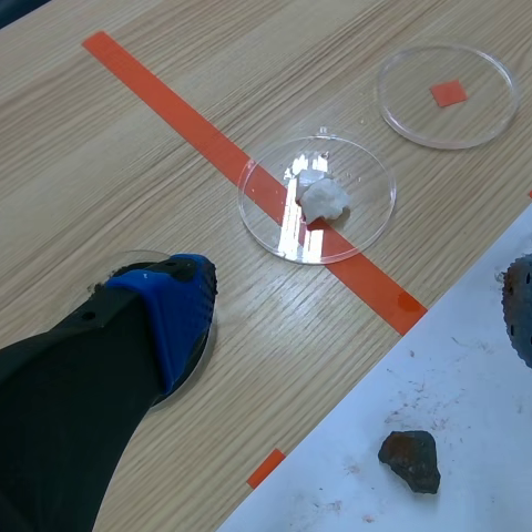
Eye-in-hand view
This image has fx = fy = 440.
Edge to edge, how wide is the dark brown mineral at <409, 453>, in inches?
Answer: 0.9 in
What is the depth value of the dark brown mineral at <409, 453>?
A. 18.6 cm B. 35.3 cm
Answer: A. 18.6 cm
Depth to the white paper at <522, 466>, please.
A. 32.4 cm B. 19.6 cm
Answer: B. 19.6 cm
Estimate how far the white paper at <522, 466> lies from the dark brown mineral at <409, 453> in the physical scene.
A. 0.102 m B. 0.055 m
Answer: B. 0.055 m
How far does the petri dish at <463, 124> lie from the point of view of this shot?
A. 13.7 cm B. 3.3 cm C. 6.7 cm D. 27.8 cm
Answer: D. 27.8 cm
